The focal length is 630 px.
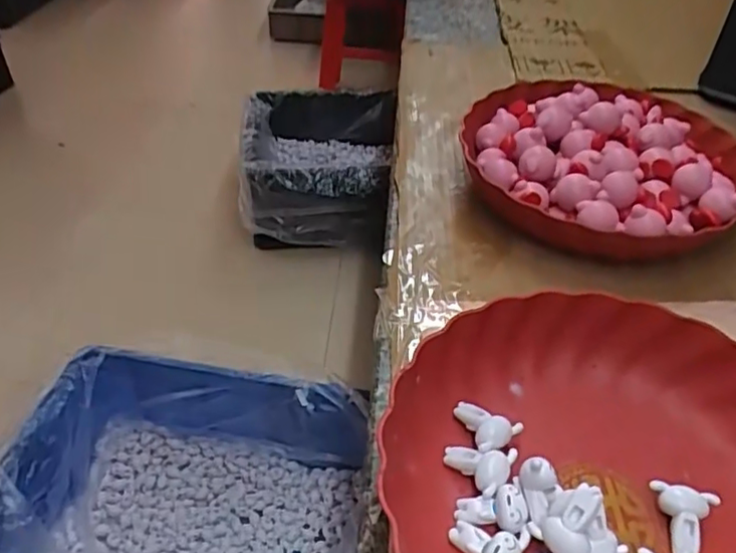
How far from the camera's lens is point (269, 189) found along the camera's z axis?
1.620 meters

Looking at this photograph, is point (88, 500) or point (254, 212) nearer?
point (88, 500)

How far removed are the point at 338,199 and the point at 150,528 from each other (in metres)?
0.908

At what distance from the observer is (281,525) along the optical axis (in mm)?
1087

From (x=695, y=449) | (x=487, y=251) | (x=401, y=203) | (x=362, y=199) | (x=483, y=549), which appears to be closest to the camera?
(x=483, y=549)

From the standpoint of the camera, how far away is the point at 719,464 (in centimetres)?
36.4

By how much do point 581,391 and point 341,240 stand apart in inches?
54.66

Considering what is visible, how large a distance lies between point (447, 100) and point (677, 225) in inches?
16.24

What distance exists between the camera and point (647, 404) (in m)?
0.392

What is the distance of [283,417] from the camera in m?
1.076

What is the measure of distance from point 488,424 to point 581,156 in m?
0.264

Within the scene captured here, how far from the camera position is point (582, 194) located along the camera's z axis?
49.4cm

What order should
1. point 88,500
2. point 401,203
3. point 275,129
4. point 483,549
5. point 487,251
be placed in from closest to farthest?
point 483,549 → point 487,251 → point 401,203 → point 88,500 → point 275,129

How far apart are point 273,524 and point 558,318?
84.4 centimetres

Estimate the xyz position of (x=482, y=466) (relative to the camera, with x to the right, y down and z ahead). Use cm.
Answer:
(6.1, 10.1, 33.7)

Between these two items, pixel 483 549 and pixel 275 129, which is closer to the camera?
pixel 483 549

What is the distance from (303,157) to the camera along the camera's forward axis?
212.4 centimetres

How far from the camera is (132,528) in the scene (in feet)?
3.462

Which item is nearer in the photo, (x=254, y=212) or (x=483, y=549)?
(x=483, y=549)

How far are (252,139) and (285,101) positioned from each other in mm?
333

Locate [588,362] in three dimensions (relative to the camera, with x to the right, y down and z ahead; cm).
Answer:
(14.4, 5.6, 40.8)

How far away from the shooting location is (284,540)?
1067mm

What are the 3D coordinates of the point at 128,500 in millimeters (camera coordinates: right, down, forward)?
(-411, 383, 1085)
